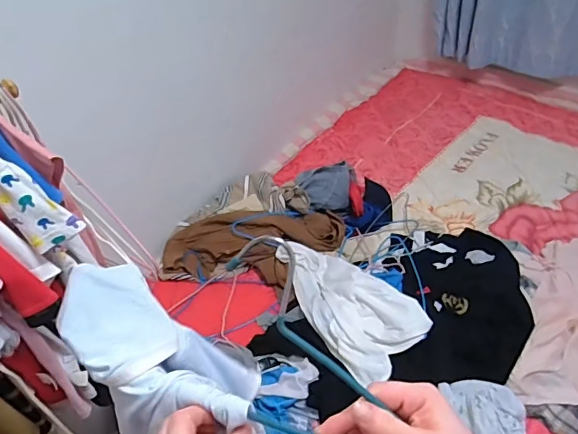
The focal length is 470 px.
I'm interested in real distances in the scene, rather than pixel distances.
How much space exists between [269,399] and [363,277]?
35.1 cm

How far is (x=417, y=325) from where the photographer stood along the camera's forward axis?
1.00 m

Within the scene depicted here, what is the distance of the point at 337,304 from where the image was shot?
42.53 inches

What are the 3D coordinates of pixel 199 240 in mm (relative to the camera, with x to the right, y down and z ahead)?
(-248, 67, 1318)

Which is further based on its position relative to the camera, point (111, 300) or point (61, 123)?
point (61, 123)

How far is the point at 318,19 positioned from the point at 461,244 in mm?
1117

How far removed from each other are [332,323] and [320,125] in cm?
96.0

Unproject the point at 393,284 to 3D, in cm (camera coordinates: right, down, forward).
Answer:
(25.1, 16.3, 111.2)

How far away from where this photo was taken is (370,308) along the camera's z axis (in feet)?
3.47

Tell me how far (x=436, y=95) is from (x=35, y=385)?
177.9 centimetres

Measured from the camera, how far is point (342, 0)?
75.97 inches

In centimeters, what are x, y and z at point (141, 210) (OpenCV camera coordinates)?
(-46.8, -2.1, 151.4)

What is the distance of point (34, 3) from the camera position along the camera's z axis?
126.4 cm

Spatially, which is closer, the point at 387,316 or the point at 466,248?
the point at 387,316

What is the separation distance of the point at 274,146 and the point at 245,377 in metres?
1.24

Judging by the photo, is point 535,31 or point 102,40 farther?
point 535,31

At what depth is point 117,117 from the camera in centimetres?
145.8

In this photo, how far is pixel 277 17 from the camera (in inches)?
69.59

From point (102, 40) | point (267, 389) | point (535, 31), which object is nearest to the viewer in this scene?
point (267, 389)

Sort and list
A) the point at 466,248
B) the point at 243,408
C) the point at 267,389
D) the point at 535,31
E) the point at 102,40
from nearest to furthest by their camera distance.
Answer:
1. the point at 243,408
2. the point at 267,389
3. the point at 466,248
4. the point at 102,40
5. the point at 535,31

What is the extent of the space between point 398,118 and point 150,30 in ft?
3.28

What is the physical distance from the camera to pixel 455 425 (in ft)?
1.07

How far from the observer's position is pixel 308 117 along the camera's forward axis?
178.2 cm
